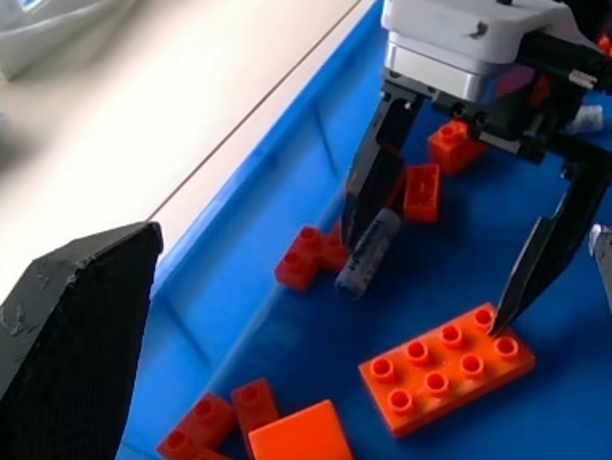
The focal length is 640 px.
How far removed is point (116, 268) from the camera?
82 millimetres

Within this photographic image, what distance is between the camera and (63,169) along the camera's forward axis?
377mm

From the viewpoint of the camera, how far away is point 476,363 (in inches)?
8.83

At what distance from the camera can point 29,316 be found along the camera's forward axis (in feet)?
0.222

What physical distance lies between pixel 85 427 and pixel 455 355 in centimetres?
17.7

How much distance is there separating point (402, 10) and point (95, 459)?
0.532 ft

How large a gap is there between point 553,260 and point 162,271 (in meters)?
0.137

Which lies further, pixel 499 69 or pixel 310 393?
pixel 310 393

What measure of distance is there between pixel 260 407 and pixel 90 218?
0.532ft

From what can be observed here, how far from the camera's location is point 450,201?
29.2 centimetres

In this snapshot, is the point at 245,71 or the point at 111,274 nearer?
the point at 111,274

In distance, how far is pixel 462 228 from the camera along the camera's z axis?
280 mm

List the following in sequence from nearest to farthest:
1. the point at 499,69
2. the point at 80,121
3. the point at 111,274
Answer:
the point at 111,274 → the point at 499,69 → the point at 80,121

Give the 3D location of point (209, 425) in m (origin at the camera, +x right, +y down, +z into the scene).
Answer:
(-0.035, 0.069, 0.228)

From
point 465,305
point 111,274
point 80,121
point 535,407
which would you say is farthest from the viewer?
point 80,121

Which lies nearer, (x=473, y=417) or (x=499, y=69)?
(x=499, y=69)

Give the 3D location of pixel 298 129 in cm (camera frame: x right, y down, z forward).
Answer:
(-0.4, -4.3, 27.2)

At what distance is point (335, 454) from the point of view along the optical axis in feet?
0.637

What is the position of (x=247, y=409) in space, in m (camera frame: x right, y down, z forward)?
(-0.021, 0.064, 0.231)

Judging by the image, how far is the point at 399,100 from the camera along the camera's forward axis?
247 mm

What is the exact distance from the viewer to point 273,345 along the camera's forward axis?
25.8cm

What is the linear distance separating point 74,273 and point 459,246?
22.0cm

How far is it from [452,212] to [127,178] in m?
0.181
